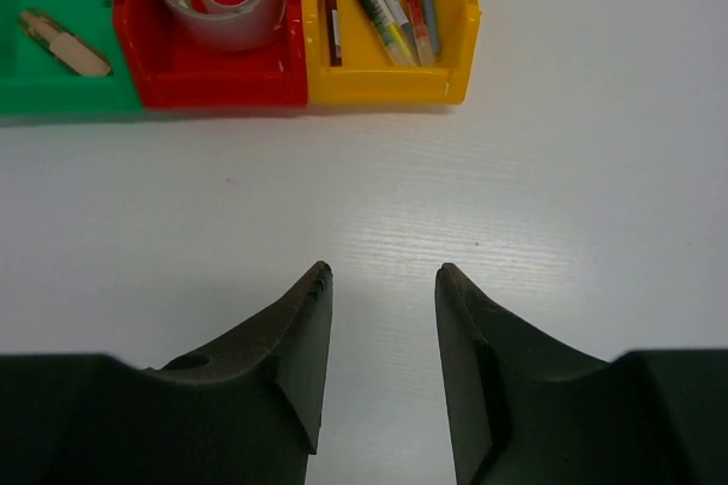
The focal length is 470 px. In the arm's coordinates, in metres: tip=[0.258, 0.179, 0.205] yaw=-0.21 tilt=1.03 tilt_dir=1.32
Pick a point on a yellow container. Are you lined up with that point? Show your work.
Yellow container: at (366, 79)
Going straight down, the gripper lands at: (369, 283)
Offset right in the picture ≈ -0.002 m
Offset up in the picture ≈ 0.144 m
Picture right, in the arm's axes = (cos(yaw), sin(yaw)) = (cos(-0.21), sin(-0.21)) = (0.978, -0.208)
Picture up, in the arm's axes = (-sin(yaw), cos(yaw)) = (0.208, 0.978)
Move = offset right · picture right + offset up · picture up = -0.002 · (0.978, -0.208) + 0.144 · (0.208, 0.978) = (0.028, 0.141) m
Target = tip + move = (0.258, 0.179) + (0.028, 0.141) = (0.286, 0.320) m
Distance to move = √(0.028² + 0.141²) = 0.144 m
Lined up (within 0.02 m)? 0.144 ≥ 0.02, so no
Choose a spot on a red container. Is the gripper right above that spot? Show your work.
Red container: at (176, 76)
Going straight down, the gripper lands at: (369, 283)
Offset right in the picture ≈ -0.133 m
Offset up in the picture ≈ 0.141 m
Picture right, in the arm's axes = (cos(yaw), sin(yaw)) = (cos(-0.21), sin(-0.21)) = (0.978, -0.208)
Picture up, in the arm's axes = (-sin(yaw), cos(yaw)) = (0.208, 0.978)
Move = offset right · picture right + offset up · picture up = -0.133 · (0.978, -0.208) + 0.141 · (0.208, 0.978) = (-0.101, 0.166) m
Target = tip + move = (0.258, 0.179) + (-0.101, 0.166) = (0.157, 0.345) m
Distance to move = √((-0.101)² + 0.166²) = 0.194 m
Lined up (within 0.02 m)? 0.194 ≥ 0.02, so no
